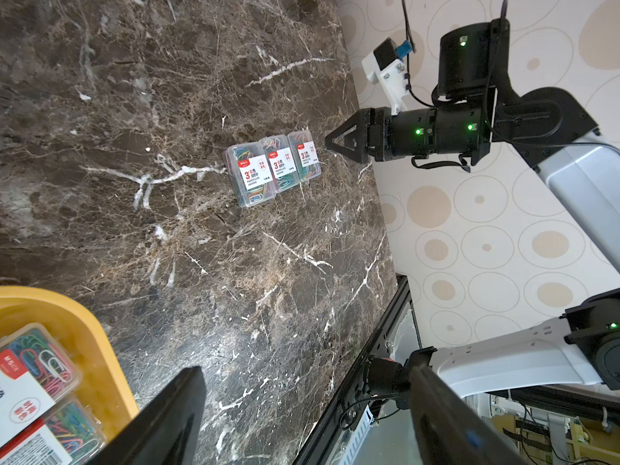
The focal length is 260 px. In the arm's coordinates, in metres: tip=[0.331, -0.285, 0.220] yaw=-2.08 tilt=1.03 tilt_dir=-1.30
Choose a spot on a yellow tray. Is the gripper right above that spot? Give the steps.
Yellow tray: at (3, 312)
Going straight down, the gripper lands at: (124, 325)
Gap right in the image ≈ -0.072 m
Gap up in the image ≈ 0.017 m
Image right, in the arm's axes = (cos(yaw), sin(yaw)) = (cos(-2.08), sin(-2.08)) = (-0.487, -0.873)
Image up, in the arm's axes = (-sin(yaw), cos(yaw)) = (0.873, -0.487)
Move = gap right × image right + gap up × image up = -0.072 × (-0.487, -0.873) + 0.017 × (0.873, -0.487) = (0.050, 0.055) m
Goal = tip + move = (0.331, -0.285) + (0.050, 0.055) = (0.381, -0.230) m
Distance to move = √(0.050² + 0.055²) = 0.074 m
Lined up (within 0.02 m)? 0.074 ≥ 0.02, so no
